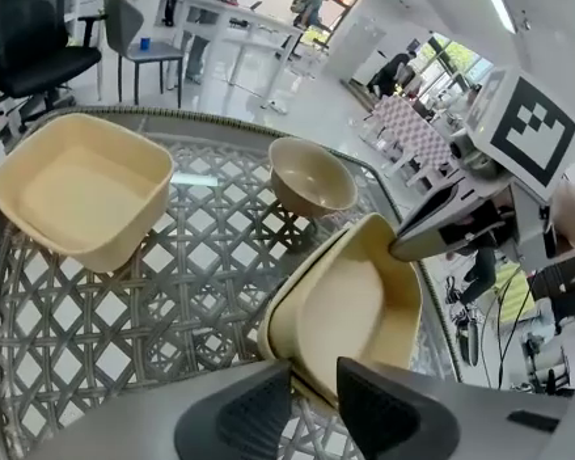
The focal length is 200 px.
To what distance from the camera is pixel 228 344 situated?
0.466ft

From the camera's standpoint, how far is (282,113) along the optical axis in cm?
188.0

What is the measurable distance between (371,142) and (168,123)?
2779mm

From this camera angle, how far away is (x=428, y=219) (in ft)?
0.489

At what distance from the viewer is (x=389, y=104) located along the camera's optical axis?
2.093m

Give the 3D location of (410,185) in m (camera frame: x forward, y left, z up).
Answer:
(2.266, -1.555, 0.623)

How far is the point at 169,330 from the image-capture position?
0.131 metres

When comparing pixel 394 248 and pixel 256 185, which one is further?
pixel 256 185

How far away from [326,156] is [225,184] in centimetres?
13.5

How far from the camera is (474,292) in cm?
124.5

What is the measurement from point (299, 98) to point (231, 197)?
8.629ft

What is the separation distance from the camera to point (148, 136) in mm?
224

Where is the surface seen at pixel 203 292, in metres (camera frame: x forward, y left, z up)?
(0.158, 0.072, -0.051)

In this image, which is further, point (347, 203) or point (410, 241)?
point (347, 203)

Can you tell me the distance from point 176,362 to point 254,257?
0.380ft

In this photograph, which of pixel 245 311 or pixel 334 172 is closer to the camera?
pixel 245 311

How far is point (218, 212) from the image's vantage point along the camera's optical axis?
8.12 inches

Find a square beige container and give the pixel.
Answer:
[79,188]
